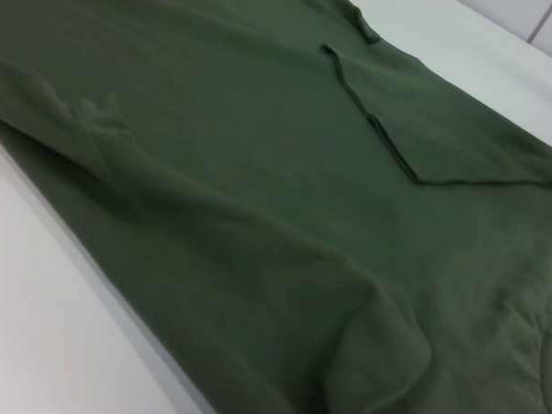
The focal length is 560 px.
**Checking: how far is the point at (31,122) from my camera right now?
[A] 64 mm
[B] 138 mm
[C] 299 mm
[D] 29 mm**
[C]

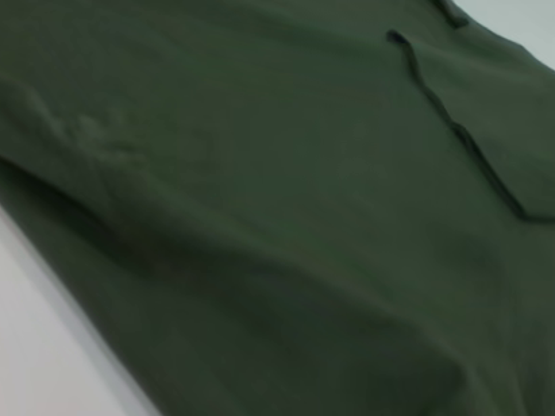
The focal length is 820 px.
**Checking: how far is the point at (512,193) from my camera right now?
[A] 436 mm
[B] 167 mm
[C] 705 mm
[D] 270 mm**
[A]

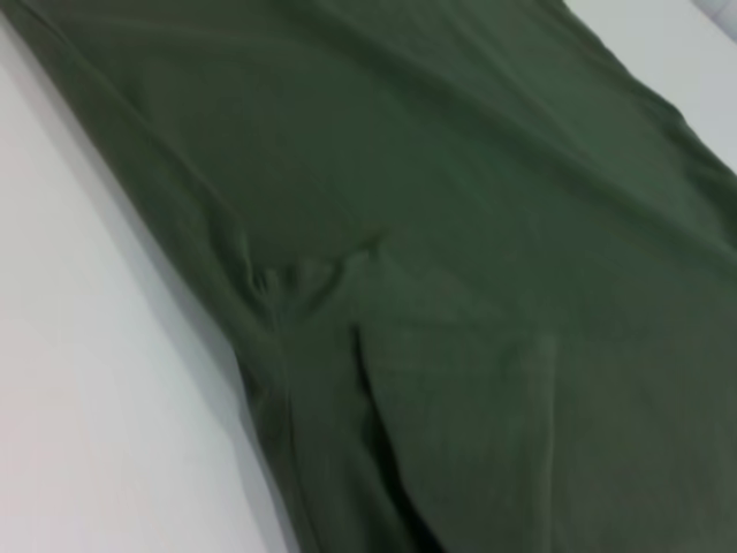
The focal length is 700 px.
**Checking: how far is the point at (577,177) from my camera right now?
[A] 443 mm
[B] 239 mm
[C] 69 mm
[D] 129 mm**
[A]

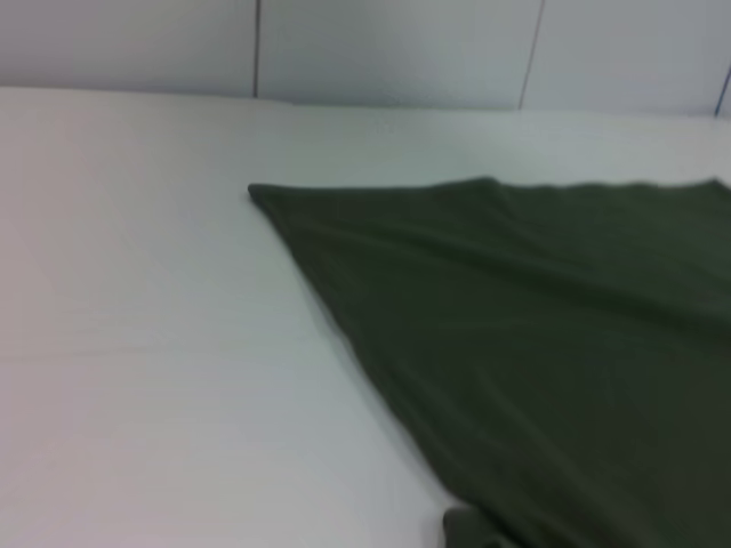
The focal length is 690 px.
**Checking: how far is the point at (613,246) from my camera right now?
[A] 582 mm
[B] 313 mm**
[A]

